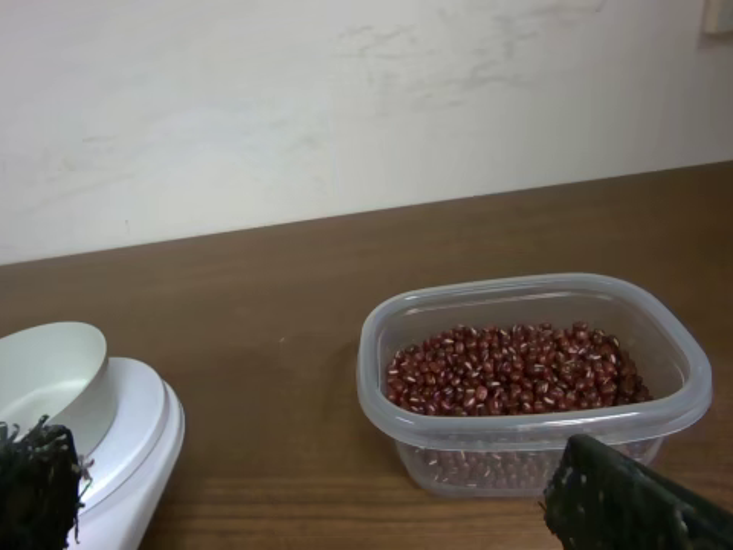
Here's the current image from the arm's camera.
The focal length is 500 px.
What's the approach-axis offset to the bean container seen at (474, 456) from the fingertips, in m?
0.103m
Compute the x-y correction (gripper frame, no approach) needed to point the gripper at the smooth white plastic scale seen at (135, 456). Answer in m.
Left: 0.109m and down: 0.143m
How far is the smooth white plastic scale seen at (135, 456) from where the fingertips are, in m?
0.230m
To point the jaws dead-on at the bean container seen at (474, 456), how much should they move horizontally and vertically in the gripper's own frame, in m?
Right: 0.070m and down: 0.101m
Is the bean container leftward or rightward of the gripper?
Right
